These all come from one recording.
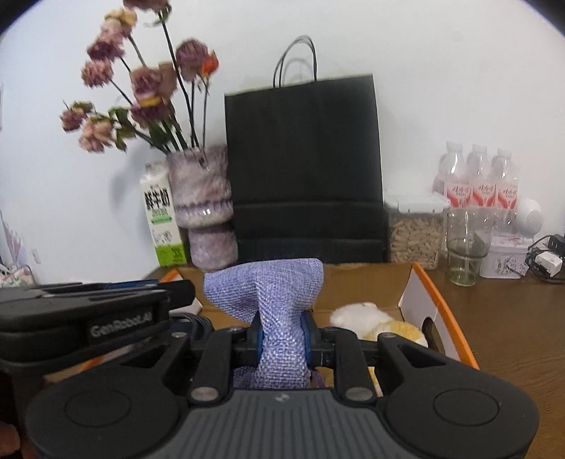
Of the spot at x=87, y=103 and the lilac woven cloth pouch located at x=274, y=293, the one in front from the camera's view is the lilac woven cloth pouch located at x=274, y=293.
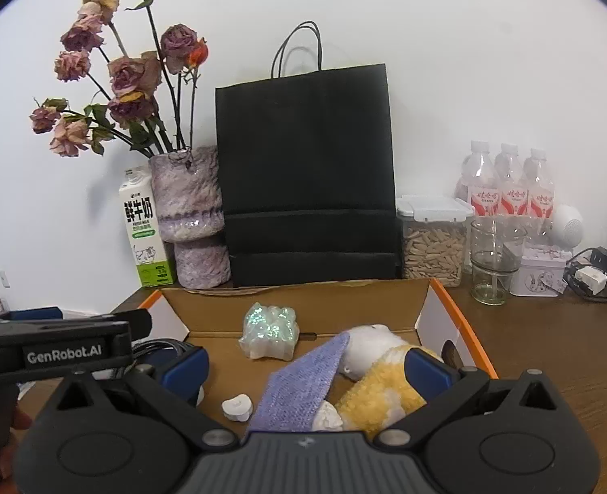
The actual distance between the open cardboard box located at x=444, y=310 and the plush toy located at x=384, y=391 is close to 11.7 centimetres.
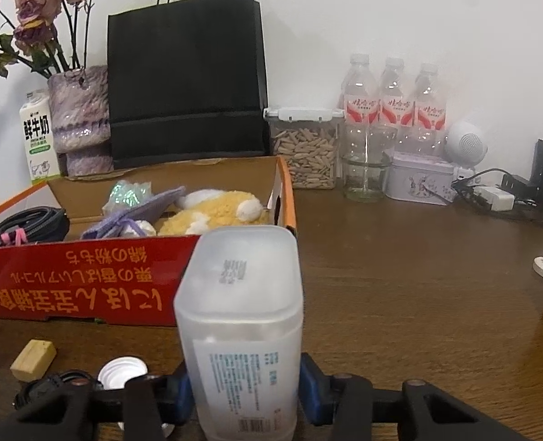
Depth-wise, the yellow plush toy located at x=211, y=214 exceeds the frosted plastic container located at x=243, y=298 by 18.3 centimetres.
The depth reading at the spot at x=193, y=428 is 14.0 centimetres.
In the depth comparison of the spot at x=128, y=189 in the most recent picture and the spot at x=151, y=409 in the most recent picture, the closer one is the spot at x=151, y=409 in the most recent picture.
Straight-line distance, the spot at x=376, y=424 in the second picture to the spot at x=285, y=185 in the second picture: 33.2 centimetres.
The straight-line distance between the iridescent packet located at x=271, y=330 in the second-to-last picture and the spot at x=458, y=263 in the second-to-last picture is 29.7 centimetres.
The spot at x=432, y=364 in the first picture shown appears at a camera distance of 6.9 centimetres.
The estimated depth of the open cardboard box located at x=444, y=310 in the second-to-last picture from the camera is 26.2 centimetres.
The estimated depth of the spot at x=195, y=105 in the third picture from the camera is 49.0 centimetres.
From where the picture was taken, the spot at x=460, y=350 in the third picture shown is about 19.0 centimetres away.
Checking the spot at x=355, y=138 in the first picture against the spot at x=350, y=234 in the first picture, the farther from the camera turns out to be the spot at x=350, y=234 in the first picture.
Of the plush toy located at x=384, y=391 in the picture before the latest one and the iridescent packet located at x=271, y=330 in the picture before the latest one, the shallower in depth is the plush toy.
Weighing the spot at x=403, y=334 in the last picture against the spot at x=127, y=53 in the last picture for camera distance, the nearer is the spot at x=403, y=334 in the last picture.
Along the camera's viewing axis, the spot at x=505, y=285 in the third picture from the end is 32.8 centimetres out.
